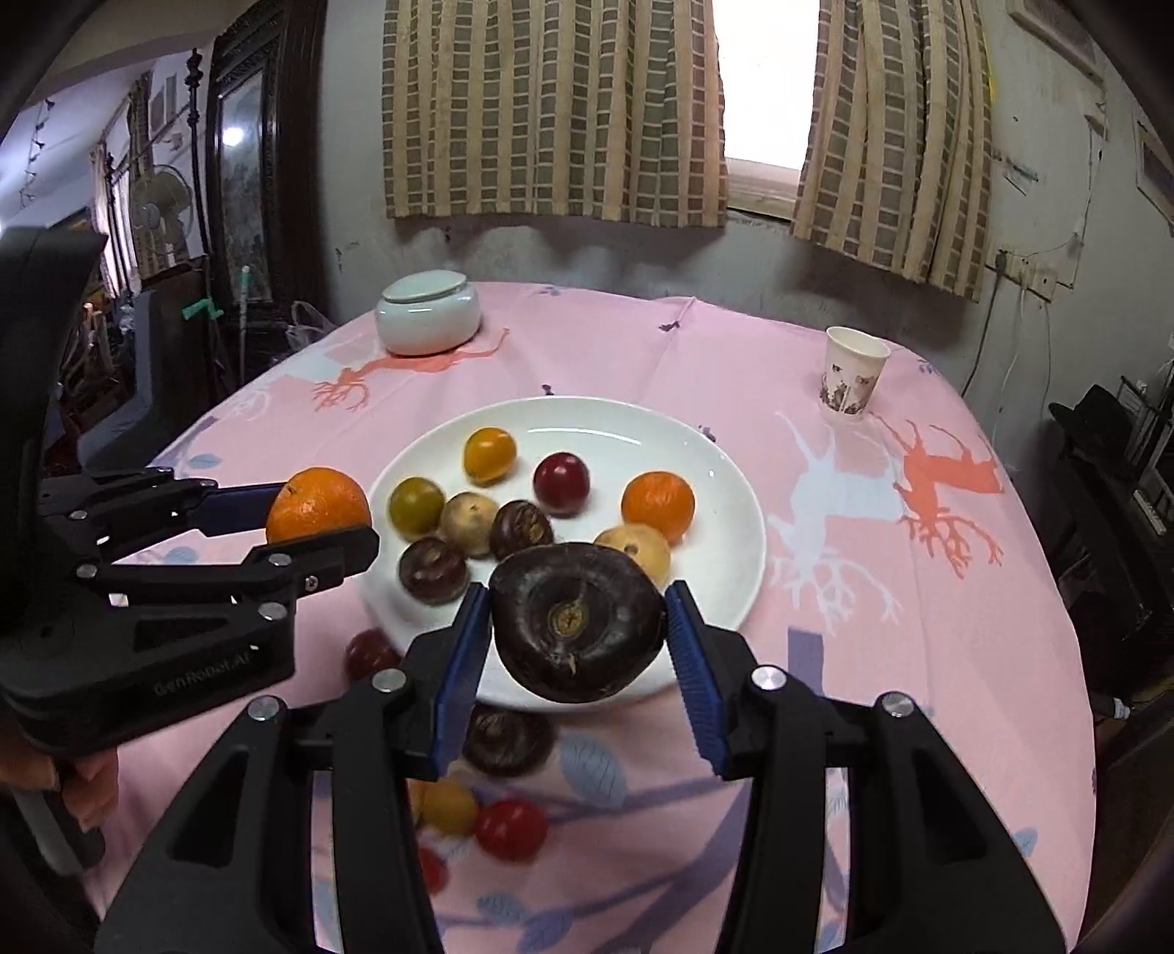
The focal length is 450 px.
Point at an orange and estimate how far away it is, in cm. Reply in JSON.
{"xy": [658, 498], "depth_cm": 26.7}
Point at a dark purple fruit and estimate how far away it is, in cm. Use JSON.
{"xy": [577, 610], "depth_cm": 11.1}
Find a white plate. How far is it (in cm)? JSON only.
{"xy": [621, 442], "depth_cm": 35.3}
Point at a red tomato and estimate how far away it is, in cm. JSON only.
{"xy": [511, 829], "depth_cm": 14.3}
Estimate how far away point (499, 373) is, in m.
0.470
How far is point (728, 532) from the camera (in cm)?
28.1
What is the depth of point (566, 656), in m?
0.104
